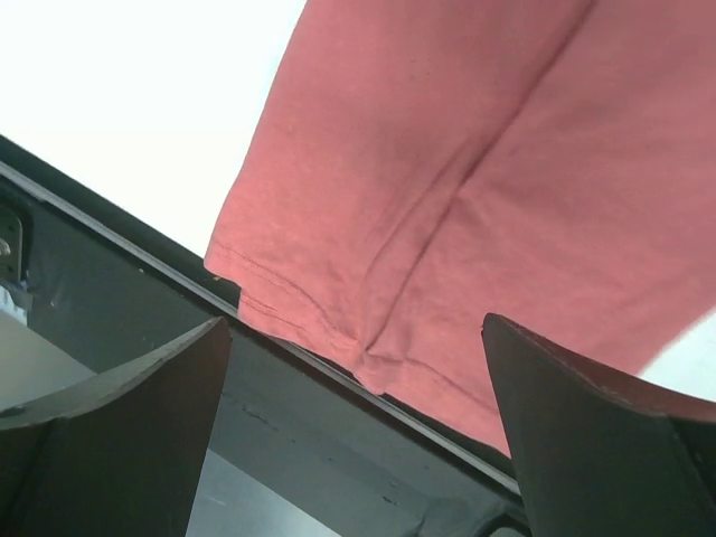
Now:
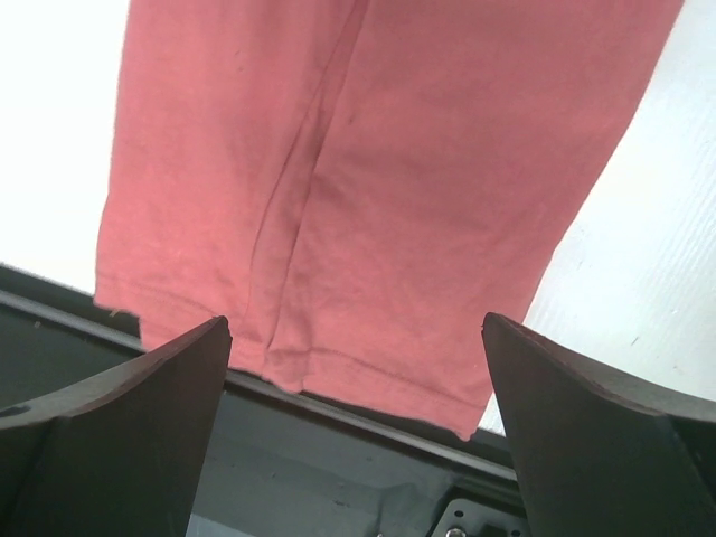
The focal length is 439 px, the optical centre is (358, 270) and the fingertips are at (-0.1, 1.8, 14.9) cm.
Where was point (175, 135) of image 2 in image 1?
[324, 127]
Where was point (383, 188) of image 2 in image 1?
[524, 224]
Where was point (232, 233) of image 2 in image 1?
[355, 233]
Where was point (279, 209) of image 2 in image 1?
[414, 224]
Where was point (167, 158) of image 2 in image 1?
[310, 147]
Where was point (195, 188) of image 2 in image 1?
[330, 182]
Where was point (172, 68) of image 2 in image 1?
[340, 62]
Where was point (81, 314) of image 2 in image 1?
[185, 272]
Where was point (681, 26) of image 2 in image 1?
out of view
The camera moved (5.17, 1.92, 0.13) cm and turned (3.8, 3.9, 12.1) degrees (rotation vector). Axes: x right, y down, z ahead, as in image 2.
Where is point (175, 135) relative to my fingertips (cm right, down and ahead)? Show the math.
In image 1: (324, 127)
Lens distortion: small
Corrected for the turn = (324, 127) rotated by (-3.8, -3.9, -12.1) degrees = (269, 170)
Parallax in x = 269 - 175 = 94 px
Pixels from centre = 269 - 358 = -89 px
Depth = (focal length * move right - pixels from centre * move ahead) / parallax = (439 * 5.17 - (-89) * 0.13) / 94 = (2269.63 - (-11.57)) / 94 = 2281.2 / 94 = 24.3 cm
Right of the camera = (x - centre x) * depth / focal length = (175 - 358) * 24.3 / 439 = -10.1 cm
Down from the camera = (y - centre y) * depth / focal length = (135 - 270) * 24.3 / 439 = -7.5 cm
Offset = (right, down, depth) - fingertips = (-10.1, -7.5, 24.3) - (-0.1, 1.8, 14.9) = (-10.0, -9.3, 9.4) cm
Between the fingers? no
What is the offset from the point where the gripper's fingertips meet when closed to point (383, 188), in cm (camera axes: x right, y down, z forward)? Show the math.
In image 1: (524, 224)
Lens distortion: small
Corrected for the turn = (524, 224) rotated by (-3.8, -3.9, -12.1) degrees = (480, 224)
Parallax in x = 480 - 383 = 97 px
Pixels from centre = 480 - 358 = 122 px
Depth = (focal length * move right - pixels from centre * move ahead) / parallax = (439 * 5.17 - 122 * 0.13) / 97 = (2269.63 - 15.86) / 97 = 2253.77 / 97 = 23.2 cm
Right of the camera = (x - centre x) * depth / focal length = (383 - 358) * 23.2 / 439 = 1.3 cm
Down from the camera = (y - centre y) * depth / focal length = (188 - 270) * 23.2 / 439 = -4.3 cm
Offset = (right, down, depth) - fingertips = (1.3, -4.3, 23.2) - (-0.1, 1.8, 14.9) = (1.4, -6.1, 8.3) cm
Between the fingers? no
